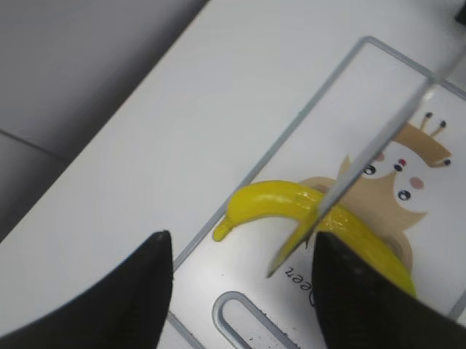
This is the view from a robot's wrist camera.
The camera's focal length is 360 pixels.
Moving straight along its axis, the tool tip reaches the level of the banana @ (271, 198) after 0.203 m.
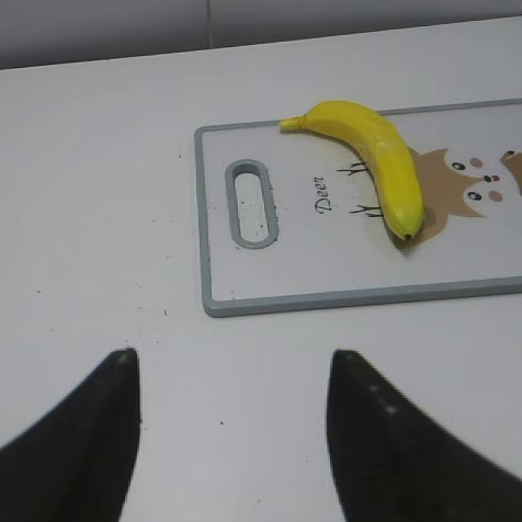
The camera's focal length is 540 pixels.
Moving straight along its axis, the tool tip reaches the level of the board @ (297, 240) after 0.319 m.
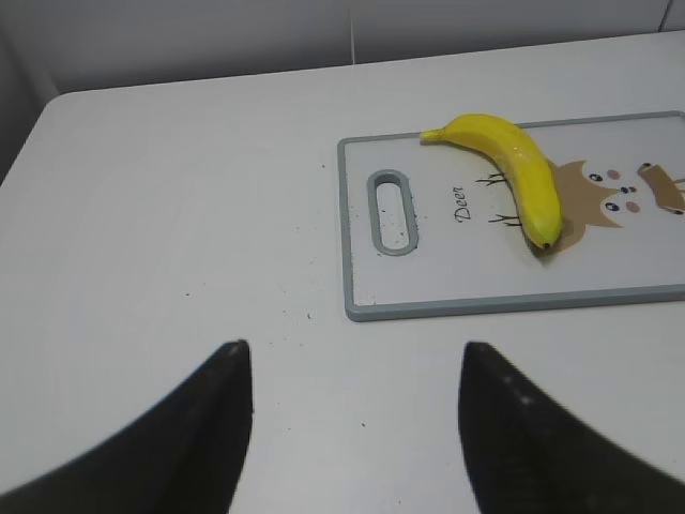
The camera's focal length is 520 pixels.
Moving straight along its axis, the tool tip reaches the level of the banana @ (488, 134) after 0.404 m.
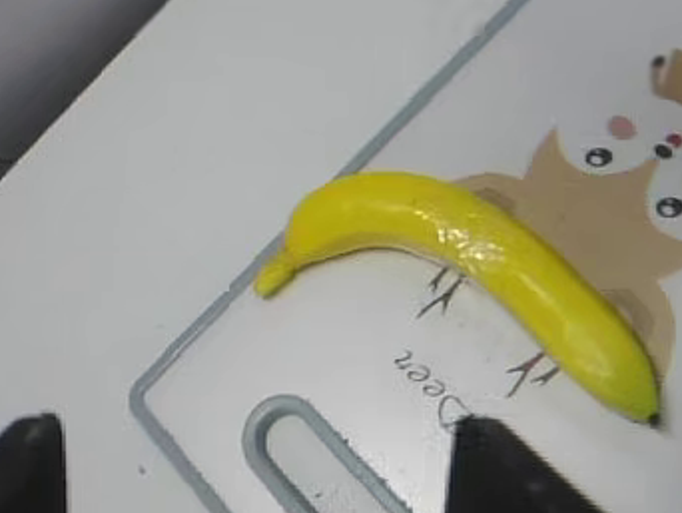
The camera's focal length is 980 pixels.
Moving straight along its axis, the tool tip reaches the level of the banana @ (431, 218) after 0.306 m.
